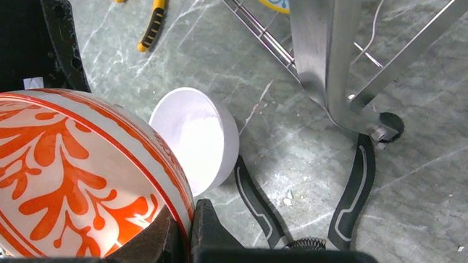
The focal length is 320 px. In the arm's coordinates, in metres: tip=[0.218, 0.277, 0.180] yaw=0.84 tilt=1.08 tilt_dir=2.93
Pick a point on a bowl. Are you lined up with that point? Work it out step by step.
Bowl: pixel (195, 124)
Where the gripper would land if lowered vertically: (330, 186)
Offset right in the picture ≈ -0.142 m
Offset up in the picture ≈ 0.064 m
Picture right, in the arm's axes = (cos(yaw), sin(yaw)) = (cos(0.84), sin(0.84)) = (0.667, 0.745)
Picture up, in the arm's axes = (-sin(yaw), cos(yaw)) = (-0.745, 0.667)
Move = offset right × picture right + offset up × picture up = -0.142 × (0.667, 0.745) + 0.064 × (-0.745, 0.667) = (-0.142, -0.063) m
Goal = tip + move = (0.218, 0.277) + (-0.142, -0.063) = (0.076, 0.214) m
Distance to move = √((-0.142)² + (-0.063)²) = 0.155 m
Lined up (within 0.02 m)? 0.155 ≥ 0.02, so no
